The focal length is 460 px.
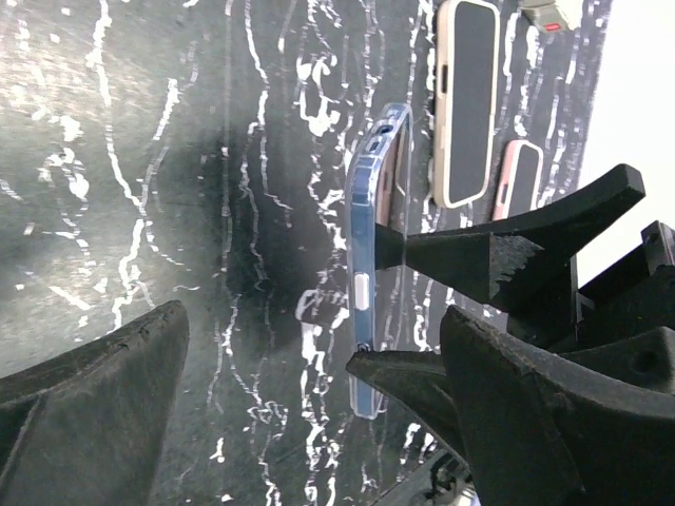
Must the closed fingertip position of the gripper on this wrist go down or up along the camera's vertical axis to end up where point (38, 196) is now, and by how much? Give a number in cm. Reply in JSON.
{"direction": "up", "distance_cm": 4.0}

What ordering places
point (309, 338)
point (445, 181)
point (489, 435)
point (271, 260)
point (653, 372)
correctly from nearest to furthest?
point (489, 435) → point (653, 372) → point (271, 260) → point (309, 338) → point (445, 181)

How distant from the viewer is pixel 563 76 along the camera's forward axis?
52.7 cm

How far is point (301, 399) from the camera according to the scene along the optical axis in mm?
297

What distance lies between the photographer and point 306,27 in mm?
239

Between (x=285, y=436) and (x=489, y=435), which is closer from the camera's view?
(x=489, y=435)

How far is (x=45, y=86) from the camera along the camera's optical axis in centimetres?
15.7

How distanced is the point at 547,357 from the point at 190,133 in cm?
17.0

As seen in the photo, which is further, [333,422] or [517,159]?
[517,159]

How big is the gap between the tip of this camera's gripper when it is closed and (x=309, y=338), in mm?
146

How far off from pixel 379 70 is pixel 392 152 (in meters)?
0.13

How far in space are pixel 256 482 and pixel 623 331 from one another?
0.731 ft

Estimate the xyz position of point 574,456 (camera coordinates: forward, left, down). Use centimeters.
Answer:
(7.2, -3.7, 3.2)

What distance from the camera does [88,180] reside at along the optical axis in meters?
0.17

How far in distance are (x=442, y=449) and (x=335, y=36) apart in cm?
41.6

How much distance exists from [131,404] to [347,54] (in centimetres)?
22.8

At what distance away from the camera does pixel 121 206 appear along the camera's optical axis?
18.6cm

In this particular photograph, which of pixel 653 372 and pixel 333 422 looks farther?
pixel 333 422

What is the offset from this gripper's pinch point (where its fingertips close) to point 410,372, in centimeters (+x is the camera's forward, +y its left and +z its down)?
(4.1, -3.8, 3.0)

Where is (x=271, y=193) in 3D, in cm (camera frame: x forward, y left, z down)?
(24.4, 3.5, -3.2)

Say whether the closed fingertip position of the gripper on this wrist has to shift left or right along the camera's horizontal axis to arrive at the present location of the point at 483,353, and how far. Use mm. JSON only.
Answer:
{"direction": "right", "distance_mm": 43}

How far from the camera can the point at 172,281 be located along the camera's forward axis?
210 millimetres

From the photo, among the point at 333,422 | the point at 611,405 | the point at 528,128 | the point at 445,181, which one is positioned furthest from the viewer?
the point at 528,128

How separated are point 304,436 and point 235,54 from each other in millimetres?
239

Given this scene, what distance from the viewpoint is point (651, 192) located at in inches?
24.80

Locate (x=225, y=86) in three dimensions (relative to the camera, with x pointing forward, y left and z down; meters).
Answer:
(0.211, 0.052, -0.077)

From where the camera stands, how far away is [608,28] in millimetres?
614
